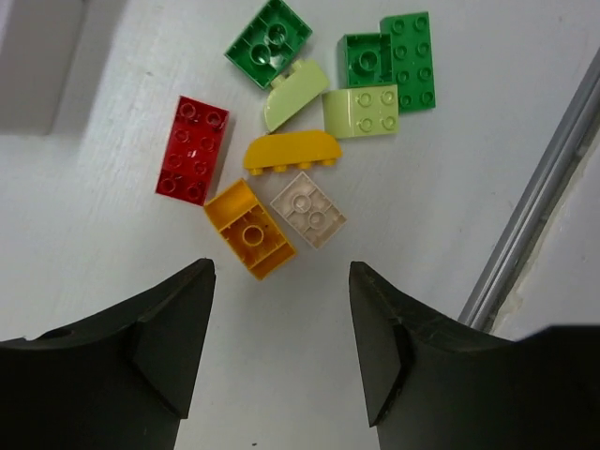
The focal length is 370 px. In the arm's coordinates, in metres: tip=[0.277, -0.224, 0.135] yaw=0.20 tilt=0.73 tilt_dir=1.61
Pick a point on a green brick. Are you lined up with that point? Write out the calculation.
Green brick: pixel (276, 35)
Where the gripper would land if lowered vertically: (266, 234)
Offset right in the picture ≈ 0.009 m
Offset up in the picture ≈ 0.124 m
Picture right, in the arm's axes = (cos(yaw), sin(yaw)) = (cos(0.20), sin(0.20)) = (0.980, 0.199)
Picture up, in the arm's axes = (-sin(yaw), cos(yaw)) = (-0.199, 0.980)
Move = offset right × picture right + offset up × picture up = 0.009 × (0.980, 0.199) + 0.124 × (-0.199, 0.980) = (-0.016, 0.123) m
Goal = tip + move = (0.277, -0.224) + (-0.016, 0.123) = (0.261, -0.101) m
Distance to move = √((-0.016)² + 0.123²) = 0.124 m
Lined up (within 0.02 m)? 0.124 ≥ 0.02, so no
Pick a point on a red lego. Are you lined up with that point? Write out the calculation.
Red lego: pixel (201, 122)
Where the gripper would land if lowered vertically: (266, 234)
Offset right in the picture ≈ -0.039 m
Offset up in the picture ≈ 0.069 m
Picture right, in the arm's axes = (cos(yaw), sin(yaw)) = (cos(0.20), sin(0.20)) = (0.980, 0.199)
Picture up, in the arm's axes = (-sin(yaw), cos(yaw)) = (-0.199, 0.980)
Move = offset right × picture right + offset up × picture up = -0.039 × (0.980, 0.199) + 0.069 × (-0.199, 0.980) = (-0.052, 0.060) m
Goal = tip + move = (0.277, -0.224) + (-0.052, 0.060) = (0.225, -0.164) m
Distance to move = √((-0.052)² + 0.060²) = 0.079 m
Lined up (within 0.02 m)? 0.079 ≥ 0.02, so no
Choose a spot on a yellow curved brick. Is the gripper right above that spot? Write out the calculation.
Yellow curved brick: pixel (301, 149)
Where the gripper would land if lowered vertically: (266, 234)
Offset right in the picture ≈ 0.023 m
Offset up in the picture ≈ 0.052 m
Picture right, in the arm's axes = (cos(yaw), sin(yaw)) = (cos(0.20), sin(0.20)) = (0.980, 0.199)
Picture up, in the arm's axes = (-sin(yaw), cos(yaw)) = (-0.199, 0.980)
Move = offset right × picture right + offset up × picture up = 0.023 × (0.980, 0.199) + 0.052 × (-0.199, 0.980) = (0.012, 0.056) m
Goal = tip + move = (0.277, -0.224) + (0.012, 0.056) = (0.289, -0.168) m
Distance to move = √(0.012² + 0.056²) = 0.057 m
Lined up (within 0.02 m)? 0.057 ≥ 0.02, so no
